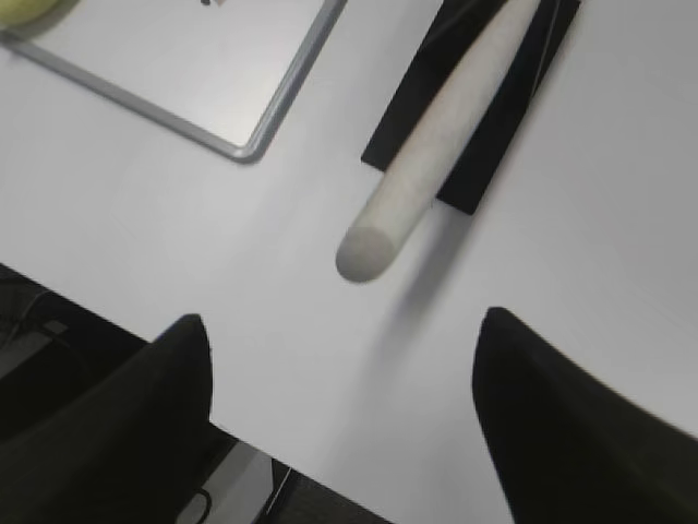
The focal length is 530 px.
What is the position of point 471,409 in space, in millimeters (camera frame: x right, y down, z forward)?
(72, 101, 323)

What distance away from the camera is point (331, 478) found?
31.8 cm

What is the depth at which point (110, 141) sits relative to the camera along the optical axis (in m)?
0.333

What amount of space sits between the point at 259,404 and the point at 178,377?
0.238 metres

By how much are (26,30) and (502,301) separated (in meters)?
0.339

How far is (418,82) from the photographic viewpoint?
0.336 metres

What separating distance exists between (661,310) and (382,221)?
9.57 inches

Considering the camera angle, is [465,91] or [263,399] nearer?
[465,91]

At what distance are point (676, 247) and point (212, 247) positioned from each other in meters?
0.286

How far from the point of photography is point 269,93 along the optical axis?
33.2 cm

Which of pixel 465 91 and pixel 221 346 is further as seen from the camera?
pixel 221 346

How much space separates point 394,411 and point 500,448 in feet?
0.737

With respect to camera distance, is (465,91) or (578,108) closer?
(465,91)

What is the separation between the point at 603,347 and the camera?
32.7 cm

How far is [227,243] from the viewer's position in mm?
329

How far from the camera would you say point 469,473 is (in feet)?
1.049

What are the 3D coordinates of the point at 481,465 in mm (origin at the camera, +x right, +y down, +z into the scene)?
(77, 133, 320)

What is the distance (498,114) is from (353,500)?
0.249m

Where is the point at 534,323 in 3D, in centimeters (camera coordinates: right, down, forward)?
(11.2, 5.0, 32.8)

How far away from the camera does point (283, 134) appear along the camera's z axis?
0.336 meters

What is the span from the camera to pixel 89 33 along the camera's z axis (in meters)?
0.335
